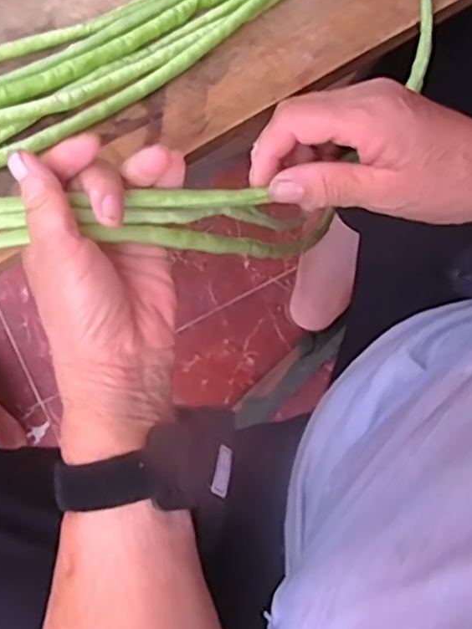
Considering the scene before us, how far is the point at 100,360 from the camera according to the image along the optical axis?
11.14 inches

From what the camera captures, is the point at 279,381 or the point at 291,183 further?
the point at 279,381

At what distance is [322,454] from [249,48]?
247 millimetres

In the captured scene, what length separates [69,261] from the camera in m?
0.28

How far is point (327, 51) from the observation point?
392 millimetres

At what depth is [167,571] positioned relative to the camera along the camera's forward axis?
29.8 centimetres

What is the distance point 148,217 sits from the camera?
1.044 ft

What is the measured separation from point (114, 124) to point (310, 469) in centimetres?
22.6

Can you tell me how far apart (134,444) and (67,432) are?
0.03m

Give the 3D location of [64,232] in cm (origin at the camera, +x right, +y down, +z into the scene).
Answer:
(-8.0, -3.8, 28.0)

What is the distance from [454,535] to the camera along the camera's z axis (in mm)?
254

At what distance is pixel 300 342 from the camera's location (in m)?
0.83

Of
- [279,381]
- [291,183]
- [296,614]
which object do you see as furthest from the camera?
[279,381]

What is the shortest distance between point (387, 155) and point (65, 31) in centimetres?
20.7

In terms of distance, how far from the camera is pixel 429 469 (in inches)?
10.93

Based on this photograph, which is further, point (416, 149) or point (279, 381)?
point (279, 381)

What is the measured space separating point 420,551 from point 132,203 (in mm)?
187

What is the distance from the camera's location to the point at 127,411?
29.1cm

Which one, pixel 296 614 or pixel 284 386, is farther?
pixel 284 386

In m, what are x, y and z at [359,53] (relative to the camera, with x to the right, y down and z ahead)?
(0.079, -0.168, 0.394)

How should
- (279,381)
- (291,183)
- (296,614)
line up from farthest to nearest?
(279,381) → (291,183) → (296,614)

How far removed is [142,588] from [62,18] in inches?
12.59

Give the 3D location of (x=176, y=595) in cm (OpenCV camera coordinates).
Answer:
(-2.9, 11.9, 30.0)
